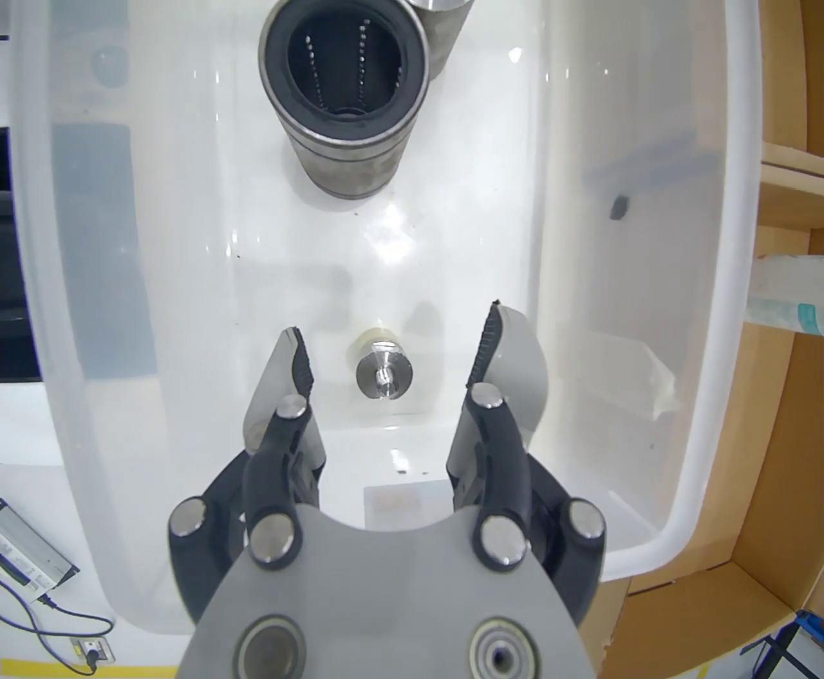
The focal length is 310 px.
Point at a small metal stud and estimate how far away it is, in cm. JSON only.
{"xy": [383, 374], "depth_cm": 13.1}
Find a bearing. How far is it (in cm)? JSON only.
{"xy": [343, 97], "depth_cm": 13.3}
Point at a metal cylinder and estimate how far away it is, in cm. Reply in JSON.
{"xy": [445, 24], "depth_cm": 11.4}
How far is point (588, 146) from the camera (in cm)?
13.8
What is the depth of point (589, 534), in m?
0.062
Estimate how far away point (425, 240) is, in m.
0.171
